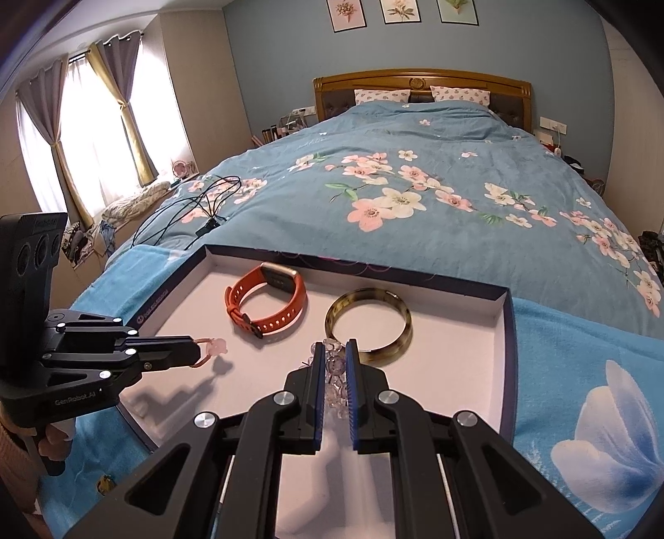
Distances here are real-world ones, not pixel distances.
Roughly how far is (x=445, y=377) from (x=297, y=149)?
1.047 meters

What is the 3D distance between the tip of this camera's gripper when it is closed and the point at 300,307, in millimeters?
76

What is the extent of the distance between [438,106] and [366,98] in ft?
1.873

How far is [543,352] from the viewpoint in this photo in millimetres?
131

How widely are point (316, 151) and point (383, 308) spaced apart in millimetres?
766

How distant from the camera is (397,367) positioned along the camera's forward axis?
0.155 m

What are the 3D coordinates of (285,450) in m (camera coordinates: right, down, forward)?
(-0.015, 0.051, 0.067)

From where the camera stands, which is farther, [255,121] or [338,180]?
[255,121]

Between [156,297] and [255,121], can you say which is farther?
[255,121]

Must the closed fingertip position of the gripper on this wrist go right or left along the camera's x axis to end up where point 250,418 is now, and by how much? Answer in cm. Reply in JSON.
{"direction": "left", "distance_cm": 2.6}

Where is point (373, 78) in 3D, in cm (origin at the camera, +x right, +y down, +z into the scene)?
(31.5, -164.9, 149.1)

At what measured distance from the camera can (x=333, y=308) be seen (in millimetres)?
189

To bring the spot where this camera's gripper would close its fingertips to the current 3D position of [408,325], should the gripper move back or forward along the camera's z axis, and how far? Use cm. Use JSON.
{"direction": "forward", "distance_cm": 3.8}

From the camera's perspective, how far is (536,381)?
0.394 ft

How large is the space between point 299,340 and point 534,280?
0.322 meters

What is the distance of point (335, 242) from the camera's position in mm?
393

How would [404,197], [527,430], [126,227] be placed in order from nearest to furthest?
[527,430]
[404,197]
[126,227]

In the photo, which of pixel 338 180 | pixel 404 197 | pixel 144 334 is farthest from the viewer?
pixel 338 180

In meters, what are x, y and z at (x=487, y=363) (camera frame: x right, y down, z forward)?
(0.103, 0.051, 0.142)

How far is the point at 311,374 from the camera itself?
3.68 inches

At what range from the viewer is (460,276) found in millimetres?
315

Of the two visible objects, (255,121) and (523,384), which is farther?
(255,121)

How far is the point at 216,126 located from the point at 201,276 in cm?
255.7

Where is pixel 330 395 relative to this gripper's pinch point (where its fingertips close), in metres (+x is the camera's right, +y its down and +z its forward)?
(-0.002, 0.023, 0.002)

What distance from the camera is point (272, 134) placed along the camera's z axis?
200.1 cm

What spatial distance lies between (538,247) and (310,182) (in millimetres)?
465

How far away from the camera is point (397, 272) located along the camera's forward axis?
7.19 inches
